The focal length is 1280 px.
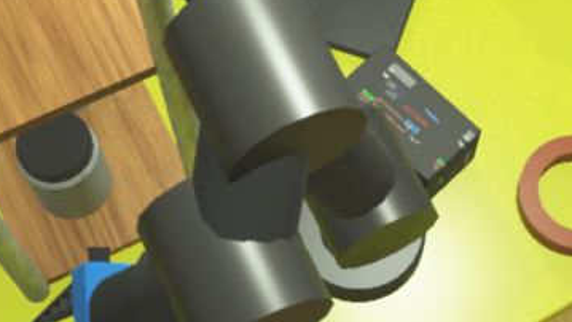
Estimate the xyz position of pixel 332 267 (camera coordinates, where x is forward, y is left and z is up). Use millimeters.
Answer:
(1117, -40, -92)

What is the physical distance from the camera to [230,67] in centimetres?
74.5

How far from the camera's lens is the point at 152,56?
34.58 inches

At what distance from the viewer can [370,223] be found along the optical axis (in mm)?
982

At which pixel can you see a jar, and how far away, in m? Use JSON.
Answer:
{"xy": [64, 166], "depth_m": 1.075}

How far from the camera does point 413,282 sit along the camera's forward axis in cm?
114.6

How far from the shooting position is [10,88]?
35.00 inches

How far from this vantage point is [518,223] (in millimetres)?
1163

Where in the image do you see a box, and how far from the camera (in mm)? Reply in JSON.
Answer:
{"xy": [418, 117], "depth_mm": 1129}

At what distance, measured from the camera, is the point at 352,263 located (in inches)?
40.73

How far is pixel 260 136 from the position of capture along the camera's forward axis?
729mm
